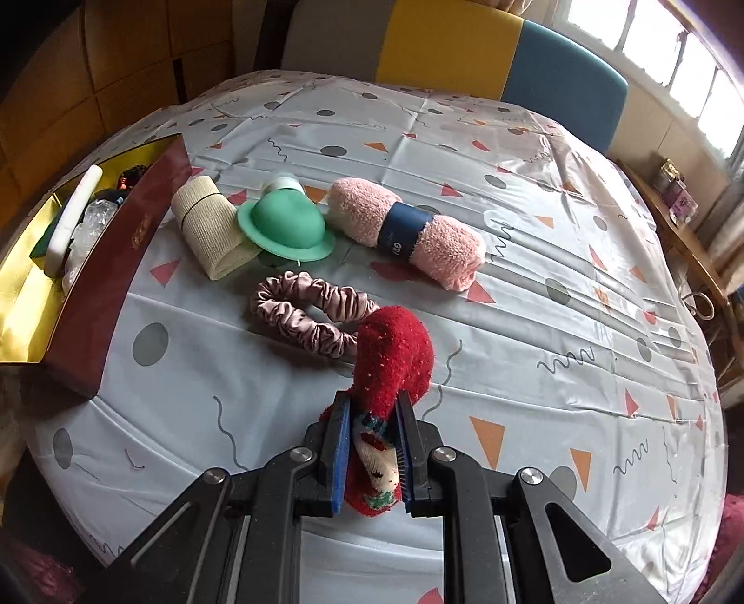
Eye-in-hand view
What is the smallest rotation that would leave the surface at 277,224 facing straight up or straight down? 22 deg.
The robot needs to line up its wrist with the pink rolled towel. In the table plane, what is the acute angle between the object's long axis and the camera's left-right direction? 27 deg.
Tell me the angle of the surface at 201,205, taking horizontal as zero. 9 deg.
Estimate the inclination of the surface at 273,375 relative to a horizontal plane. 0 deg.
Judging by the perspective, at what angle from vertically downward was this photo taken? 35 deg.
